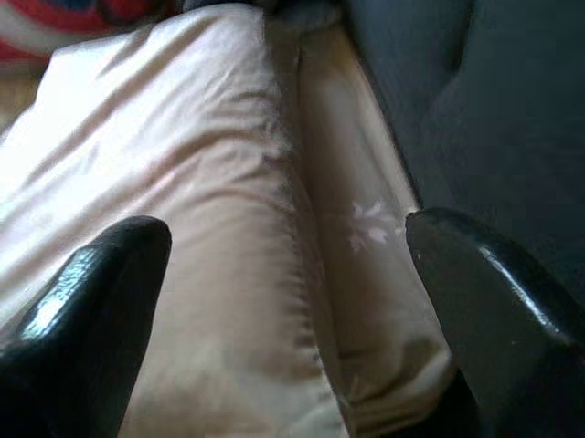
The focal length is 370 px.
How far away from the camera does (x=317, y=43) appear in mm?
726

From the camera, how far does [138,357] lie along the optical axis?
0.267ft

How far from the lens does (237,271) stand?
0.251 metres

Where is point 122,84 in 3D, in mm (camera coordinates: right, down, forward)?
(-214, -165, 466)

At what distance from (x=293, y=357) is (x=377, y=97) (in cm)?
43.4

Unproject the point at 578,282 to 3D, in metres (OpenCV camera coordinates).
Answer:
(0.137, 0.032, 0.177)

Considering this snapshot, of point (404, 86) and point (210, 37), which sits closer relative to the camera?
point (404, 86)

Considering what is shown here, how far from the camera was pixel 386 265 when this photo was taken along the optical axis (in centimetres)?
39.0

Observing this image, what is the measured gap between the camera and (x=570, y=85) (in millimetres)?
165

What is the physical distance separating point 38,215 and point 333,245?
281 millimetres

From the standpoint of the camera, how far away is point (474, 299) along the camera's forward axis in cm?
7.5

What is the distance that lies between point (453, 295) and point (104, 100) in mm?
473

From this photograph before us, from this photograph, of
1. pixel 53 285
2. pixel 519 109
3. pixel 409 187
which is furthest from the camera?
pixel 409 187

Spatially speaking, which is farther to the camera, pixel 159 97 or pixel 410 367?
pixel 159 97

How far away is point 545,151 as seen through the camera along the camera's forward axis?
0.612 ft

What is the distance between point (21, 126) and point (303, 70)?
43.0cm

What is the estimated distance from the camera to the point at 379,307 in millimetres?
359

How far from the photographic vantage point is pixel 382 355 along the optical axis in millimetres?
329

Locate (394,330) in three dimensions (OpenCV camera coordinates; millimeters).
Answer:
(95, 107, 343)

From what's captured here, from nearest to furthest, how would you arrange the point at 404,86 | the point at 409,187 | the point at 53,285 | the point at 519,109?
1. the point at 53,285
2. the point at 519,109
3. the point at 404,86
4. the point at 409,187

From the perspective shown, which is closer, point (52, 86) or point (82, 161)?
point (82, 161)

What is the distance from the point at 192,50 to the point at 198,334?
1.311ft
